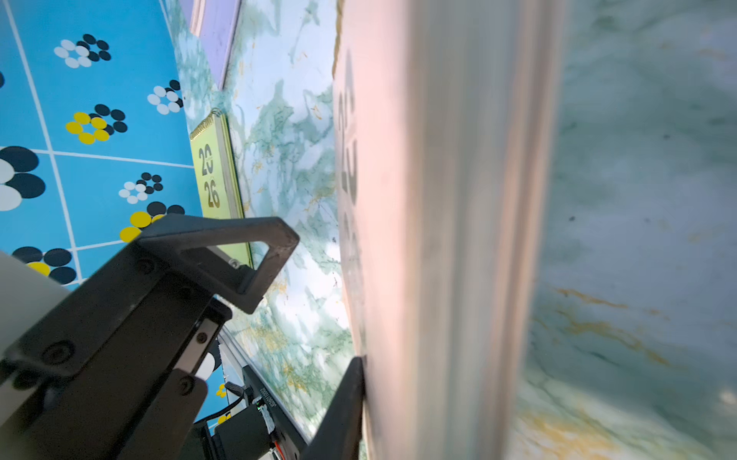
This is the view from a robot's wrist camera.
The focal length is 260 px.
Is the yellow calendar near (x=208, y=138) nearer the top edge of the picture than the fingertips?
yes
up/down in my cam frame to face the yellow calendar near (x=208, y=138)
up
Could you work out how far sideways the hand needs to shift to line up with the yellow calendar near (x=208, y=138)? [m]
0.236 metres left
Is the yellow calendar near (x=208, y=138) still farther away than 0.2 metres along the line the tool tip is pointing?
yes
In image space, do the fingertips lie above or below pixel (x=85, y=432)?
above
